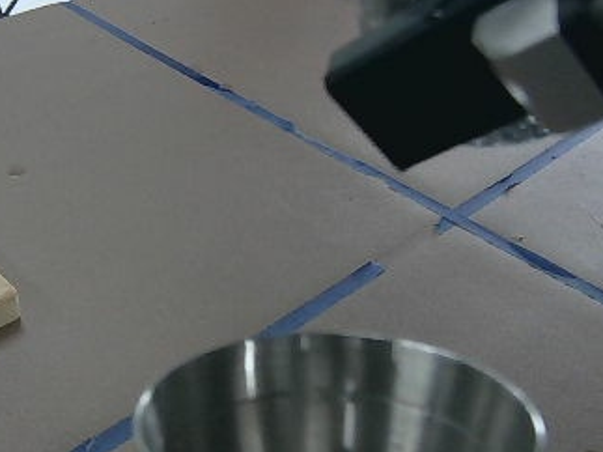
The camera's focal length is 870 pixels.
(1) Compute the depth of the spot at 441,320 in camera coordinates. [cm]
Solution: 44.0 centimeters
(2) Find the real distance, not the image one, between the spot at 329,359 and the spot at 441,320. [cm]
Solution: 31.1 centimeters
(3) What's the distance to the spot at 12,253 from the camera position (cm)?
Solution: 44.7 centimeters
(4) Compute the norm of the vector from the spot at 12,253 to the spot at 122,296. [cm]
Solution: 6.8 centimeters
